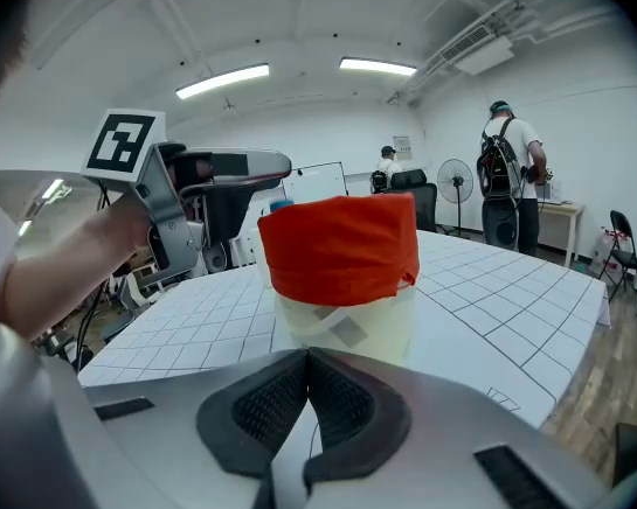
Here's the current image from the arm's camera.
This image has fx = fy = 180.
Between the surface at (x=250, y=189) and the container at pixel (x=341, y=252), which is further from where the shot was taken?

The surface at (x=250, y=189)

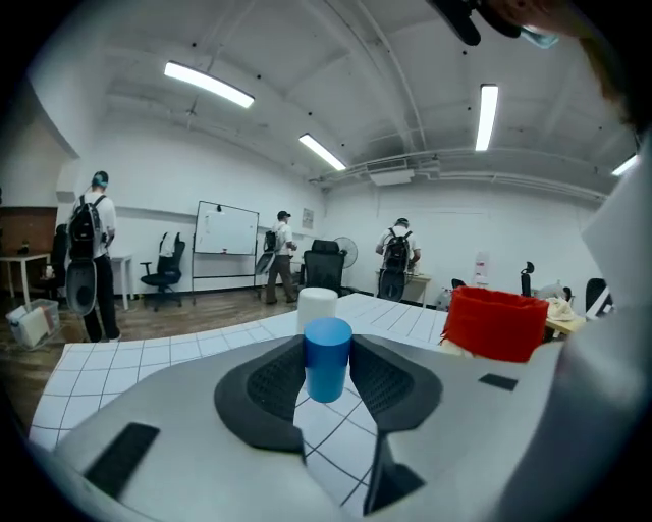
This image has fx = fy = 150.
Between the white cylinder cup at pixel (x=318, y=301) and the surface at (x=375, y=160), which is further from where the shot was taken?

The surface at (x=375, y=160)

